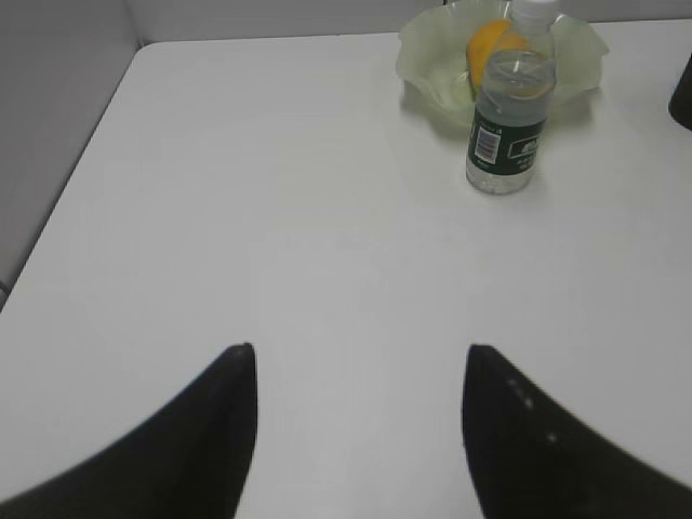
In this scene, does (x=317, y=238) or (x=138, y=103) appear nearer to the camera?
(x=317, y=238)

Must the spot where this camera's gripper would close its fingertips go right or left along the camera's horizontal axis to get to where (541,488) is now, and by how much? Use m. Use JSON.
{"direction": "right", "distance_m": 0.025}

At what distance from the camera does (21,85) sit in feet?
1.492

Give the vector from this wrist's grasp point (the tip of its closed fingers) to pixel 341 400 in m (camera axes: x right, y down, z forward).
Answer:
(-0.006, 0.072, 0.237)

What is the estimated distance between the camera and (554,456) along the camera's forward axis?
0.075 m

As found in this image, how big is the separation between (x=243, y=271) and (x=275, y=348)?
7.9cm

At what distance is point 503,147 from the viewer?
1.436 ft

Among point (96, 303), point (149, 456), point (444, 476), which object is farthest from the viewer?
point (96, 303)

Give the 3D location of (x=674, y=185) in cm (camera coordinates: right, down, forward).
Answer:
(29.2, -5.0, 47.7)

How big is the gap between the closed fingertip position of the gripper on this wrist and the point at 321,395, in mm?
251

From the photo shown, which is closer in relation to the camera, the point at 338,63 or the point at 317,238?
the point at 317,238

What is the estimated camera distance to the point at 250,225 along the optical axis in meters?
0.470

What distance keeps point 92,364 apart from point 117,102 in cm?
34.4

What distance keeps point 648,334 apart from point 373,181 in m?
0.255

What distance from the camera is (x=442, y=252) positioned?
43.8 cm

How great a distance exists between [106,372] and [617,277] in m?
0.386

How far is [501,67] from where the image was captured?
16.05 inches

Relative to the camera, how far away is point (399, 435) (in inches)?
13.38

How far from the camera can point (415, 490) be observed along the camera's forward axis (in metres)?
0.318

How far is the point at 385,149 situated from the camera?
53.1 centimetres

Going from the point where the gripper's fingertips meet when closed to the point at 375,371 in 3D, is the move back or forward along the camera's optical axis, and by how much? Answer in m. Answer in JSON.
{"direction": "forward", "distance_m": 0.250}

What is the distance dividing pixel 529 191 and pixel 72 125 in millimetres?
446

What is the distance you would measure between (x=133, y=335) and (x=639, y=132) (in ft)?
1.637

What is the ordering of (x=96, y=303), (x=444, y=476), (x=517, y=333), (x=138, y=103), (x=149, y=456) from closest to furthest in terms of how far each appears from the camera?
(x=149, y=456) → (x=444, y=476) → (x=517, y=333) → (x=96, y=303) → (x=138, y=103)

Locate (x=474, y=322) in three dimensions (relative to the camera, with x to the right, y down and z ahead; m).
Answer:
(0.094, 0.060, 0.392)

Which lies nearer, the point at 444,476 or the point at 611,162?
the point at 444,476

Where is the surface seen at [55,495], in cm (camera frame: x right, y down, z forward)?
(-3.5, 3.1, 6.5)
